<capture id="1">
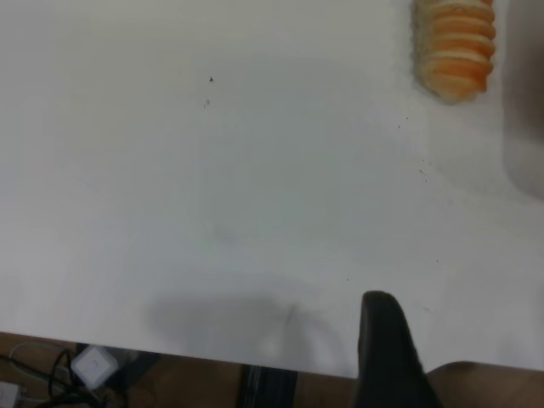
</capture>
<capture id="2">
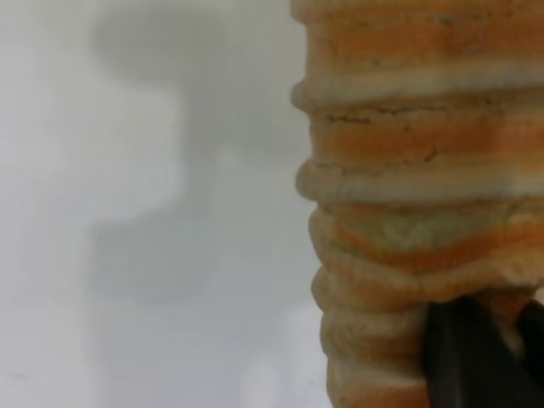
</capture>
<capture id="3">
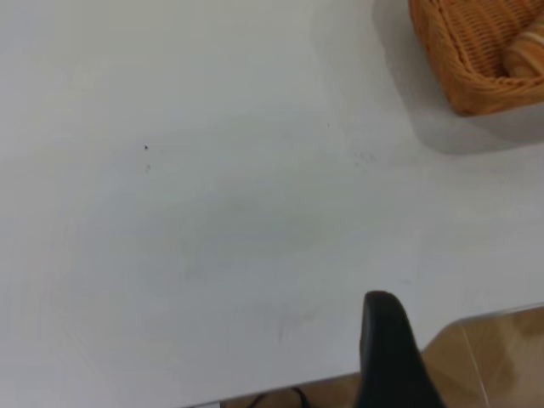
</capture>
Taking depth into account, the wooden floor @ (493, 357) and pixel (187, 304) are sixty-four centimetres apart.
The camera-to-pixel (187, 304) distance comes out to forty-three centimetres.
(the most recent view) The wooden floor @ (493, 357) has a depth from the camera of eighty-seven centimetres.
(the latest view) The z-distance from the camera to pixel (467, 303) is forty-two centimetres.
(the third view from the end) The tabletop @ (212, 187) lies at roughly forty-three centimetres from the camera.
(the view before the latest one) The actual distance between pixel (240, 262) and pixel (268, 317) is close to three centimetres.
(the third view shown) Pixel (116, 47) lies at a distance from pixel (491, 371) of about seventy-five centimetres.
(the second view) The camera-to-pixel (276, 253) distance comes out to twenty-three centimetres.
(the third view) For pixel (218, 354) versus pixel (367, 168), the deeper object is pixel (367, 168).
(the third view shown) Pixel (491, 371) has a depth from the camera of eighty-seven centimetres.
